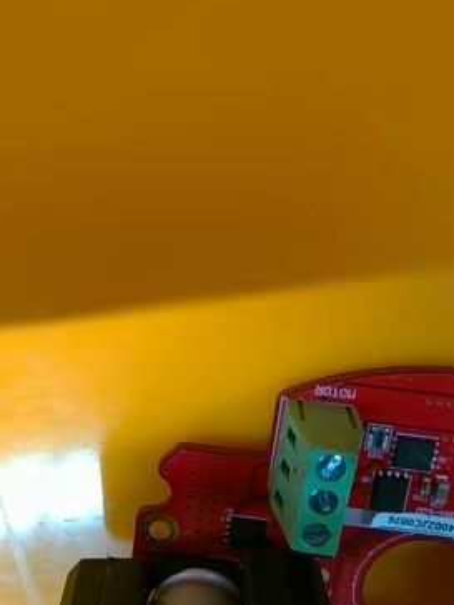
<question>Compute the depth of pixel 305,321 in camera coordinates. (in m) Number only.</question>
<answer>0.100</answer>
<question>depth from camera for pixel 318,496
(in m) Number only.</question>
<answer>0.096</answer>
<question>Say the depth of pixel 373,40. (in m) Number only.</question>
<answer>0.084</answer>
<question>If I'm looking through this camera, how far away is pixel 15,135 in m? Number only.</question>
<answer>0.087</answer>
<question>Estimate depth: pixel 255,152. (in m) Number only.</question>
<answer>0.090</answer>
